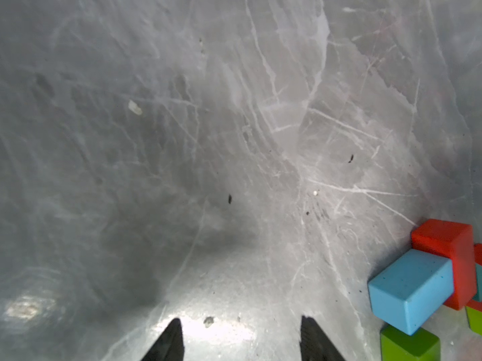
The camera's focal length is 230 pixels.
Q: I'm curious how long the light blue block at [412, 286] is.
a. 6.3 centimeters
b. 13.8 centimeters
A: a. 6.3 centimeters
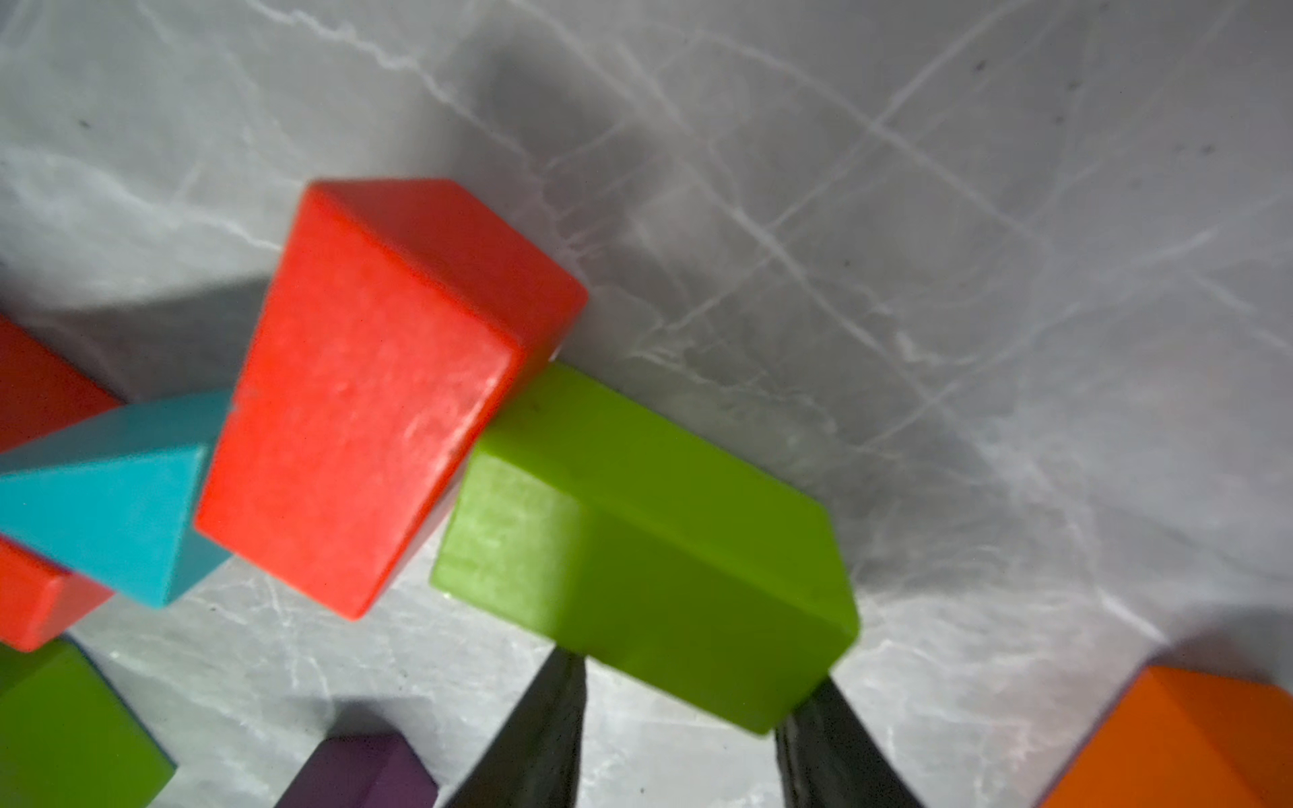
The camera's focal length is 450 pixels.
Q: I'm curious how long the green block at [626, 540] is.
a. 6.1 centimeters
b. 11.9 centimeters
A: a. 6.1 centimeters
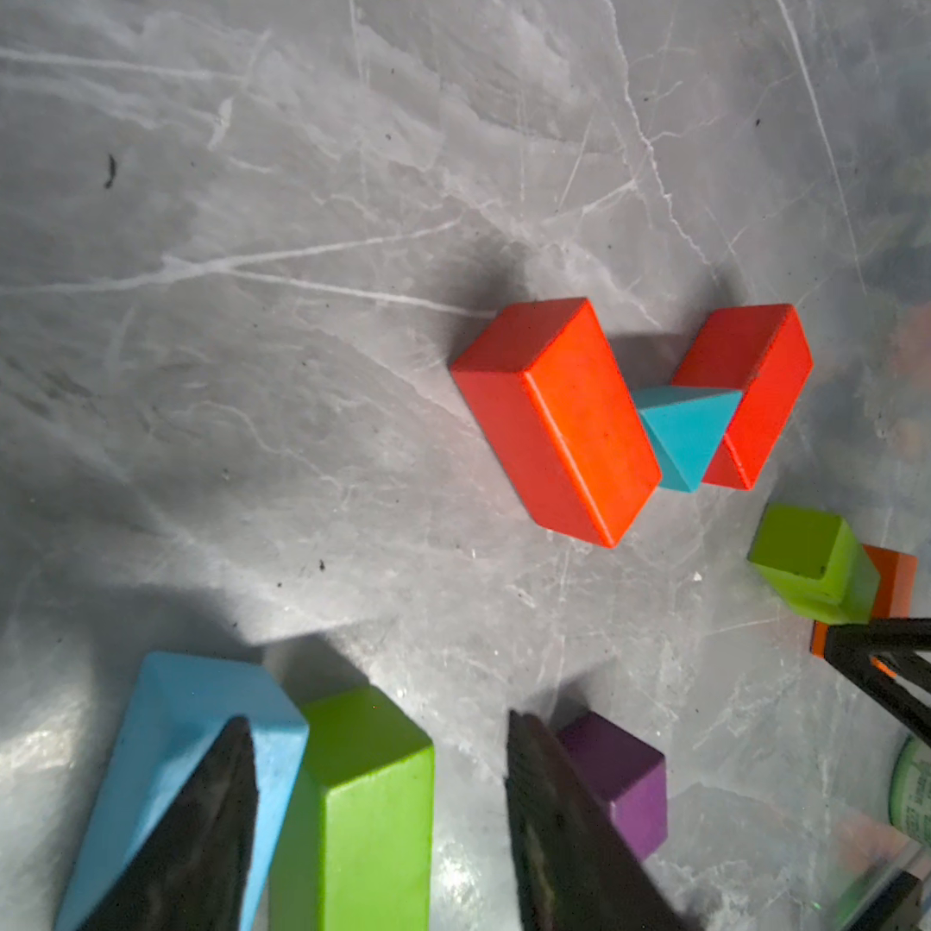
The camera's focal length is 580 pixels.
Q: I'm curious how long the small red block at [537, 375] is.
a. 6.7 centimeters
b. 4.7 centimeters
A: a. 6.7 centimeters
